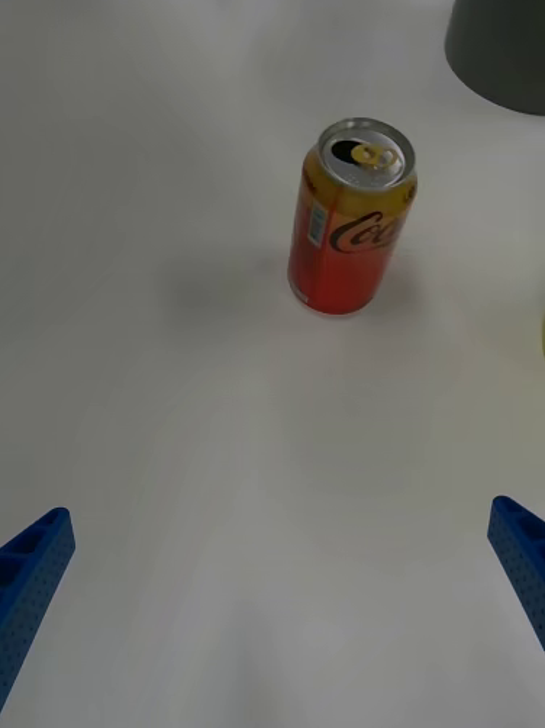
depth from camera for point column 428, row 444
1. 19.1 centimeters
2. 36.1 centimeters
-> 2
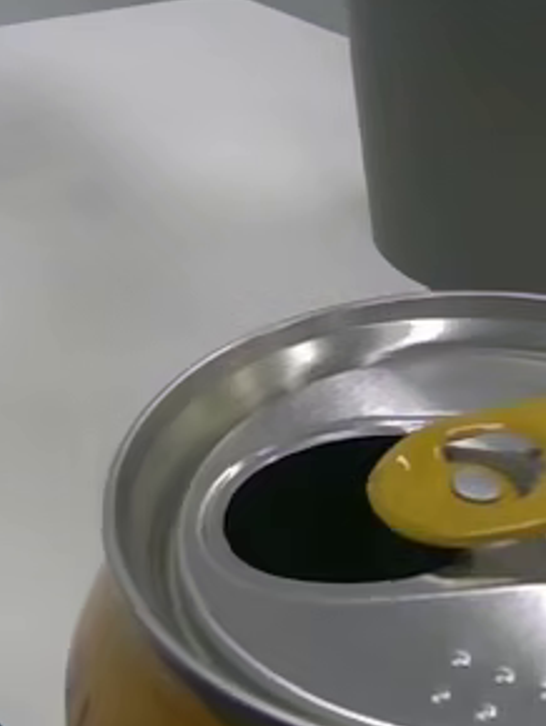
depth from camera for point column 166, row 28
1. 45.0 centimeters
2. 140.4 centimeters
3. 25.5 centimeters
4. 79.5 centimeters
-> 4
